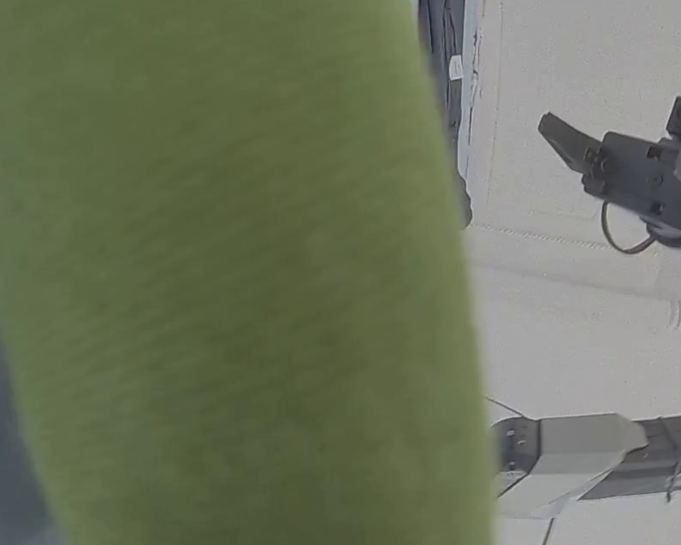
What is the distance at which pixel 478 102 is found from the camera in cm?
79.1

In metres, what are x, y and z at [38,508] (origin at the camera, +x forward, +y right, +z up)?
(0.115, -0.090, -0.080)

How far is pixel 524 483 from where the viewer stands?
420mm

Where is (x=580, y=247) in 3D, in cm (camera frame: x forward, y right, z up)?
(78.1, 43.6, 3.1)

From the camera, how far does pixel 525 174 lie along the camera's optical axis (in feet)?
2.60

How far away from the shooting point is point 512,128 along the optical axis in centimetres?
78.1

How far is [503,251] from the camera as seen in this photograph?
83.7 cm

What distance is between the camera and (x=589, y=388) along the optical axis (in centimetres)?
82.4

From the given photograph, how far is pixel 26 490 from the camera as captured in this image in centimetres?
10.9

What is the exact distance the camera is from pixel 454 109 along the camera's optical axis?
56.7 centimetres

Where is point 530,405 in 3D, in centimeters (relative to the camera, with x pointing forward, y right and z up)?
(88.0, 38.1, -27.1)

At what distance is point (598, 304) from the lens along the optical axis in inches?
31.03

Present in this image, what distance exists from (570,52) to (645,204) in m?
0.58
